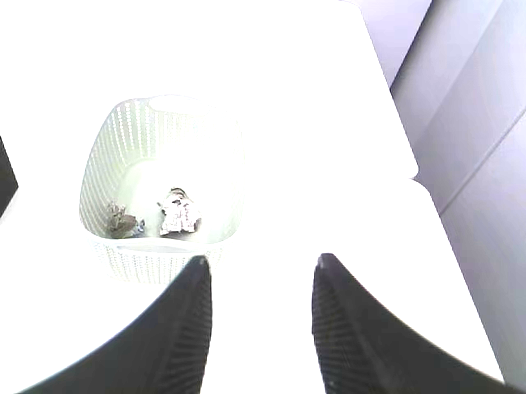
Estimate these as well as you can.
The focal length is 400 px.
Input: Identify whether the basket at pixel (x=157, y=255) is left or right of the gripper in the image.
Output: Left
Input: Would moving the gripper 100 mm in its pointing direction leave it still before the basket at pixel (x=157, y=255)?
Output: Yep
